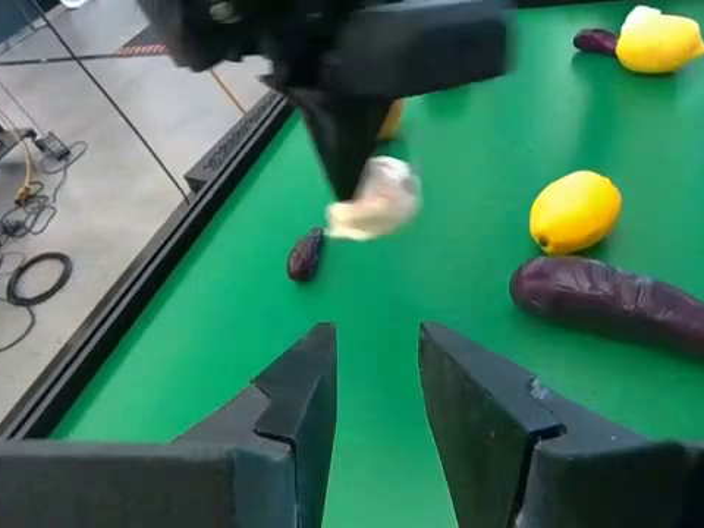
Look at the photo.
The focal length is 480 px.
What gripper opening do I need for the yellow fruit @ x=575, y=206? 6.3 centimetres
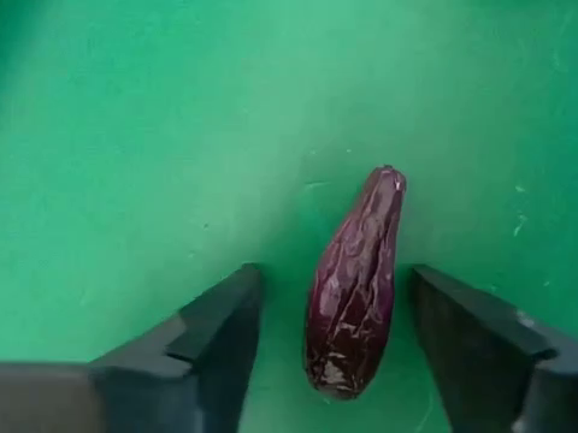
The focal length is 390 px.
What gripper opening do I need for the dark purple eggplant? 1.8 centimetres
